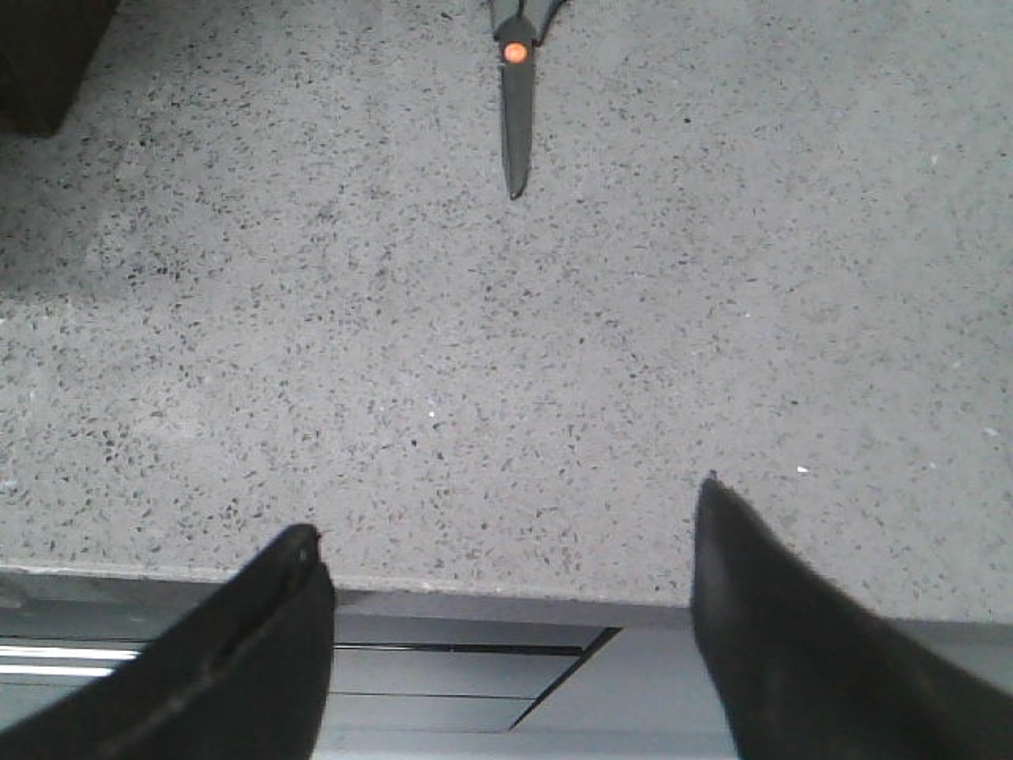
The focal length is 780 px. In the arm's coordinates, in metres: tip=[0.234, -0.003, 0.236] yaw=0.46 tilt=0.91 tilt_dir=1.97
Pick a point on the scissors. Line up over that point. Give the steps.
Scissors: at (515, 27)
Spot straight below the gripper: (491, 704)
Offset right in the picture ≈ 0.012 m
Offset up in the picture ≈ 0.288 m
Picture right, in the arm's axes = (cos(yaw), sin(yaw)) = (cos(0.46), sin(0.46)) = (0.896, 0.444)
Picture up, in the arm's axes = (-sin(yaw), cos(yaw)) = (-0.444, 0.896)
Move = offset right × picture right + offset up × picture up = 0.012 × (0.896, 0.444) + 0.288 × (-0.444, 0.896) = (-0.117, 0.263) m
Target = tip + move = (0.234, -0.003) + (-0.117, 0.263) = (0.117, 0.260) m
Length of the move = √((-0.117)² + 0.263²) = 0.288 m
Already lined up (within 0.02 m)? 0.288 ≥ 0.02, so no
